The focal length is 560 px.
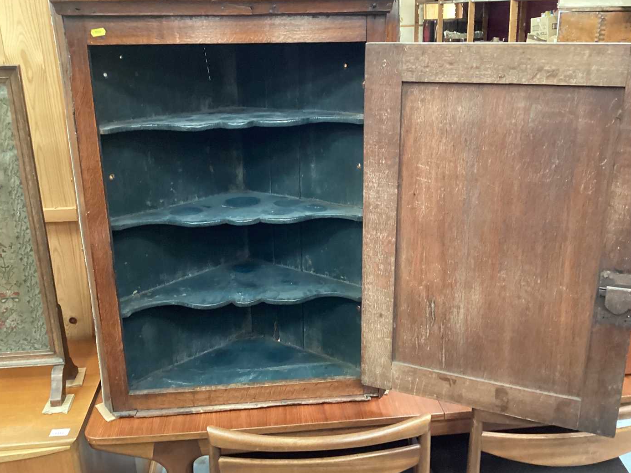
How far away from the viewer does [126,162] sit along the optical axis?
1486mm

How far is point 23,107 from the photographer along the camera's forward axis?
138 cm

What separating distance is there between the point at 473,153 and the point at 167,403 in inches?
39.5

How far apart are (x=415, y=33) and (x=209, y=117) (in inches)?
250

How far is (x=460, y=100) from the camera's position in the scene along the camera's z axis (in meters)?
1.11

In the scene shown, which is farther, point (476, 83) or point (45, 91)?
point (45, 91)

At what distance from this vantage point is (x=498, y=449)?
4.45 feet

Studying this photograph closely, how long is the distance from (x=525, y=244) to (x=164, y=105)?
3.37ft

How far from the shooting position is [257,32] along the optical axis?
4.11 feet

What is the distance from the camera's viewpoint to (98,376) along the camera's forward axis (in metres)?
1.68

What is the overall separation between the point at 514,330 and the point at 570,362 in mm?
129

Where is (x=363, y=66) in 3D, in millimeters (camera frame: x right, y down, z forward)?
(126, -449, 1473)

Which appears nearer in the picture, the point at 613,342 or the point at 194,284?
the point at 613,342

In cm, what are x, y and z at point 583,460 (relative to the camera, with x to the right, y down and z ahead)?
(65, 54, 135)

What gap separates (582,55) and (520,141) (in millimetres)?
185

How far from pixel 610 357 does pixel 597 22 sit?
2.72ft

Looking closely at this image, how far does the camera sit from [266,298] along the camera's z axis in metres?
1.54

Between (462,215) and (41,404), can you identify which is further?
(41,404)

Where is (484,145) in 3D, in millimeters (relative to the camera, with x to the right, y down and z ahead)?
(341, -184, 1120)

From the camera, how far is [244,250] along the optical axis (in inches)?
74.7

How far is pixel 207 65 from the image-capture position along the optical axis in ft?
5.47
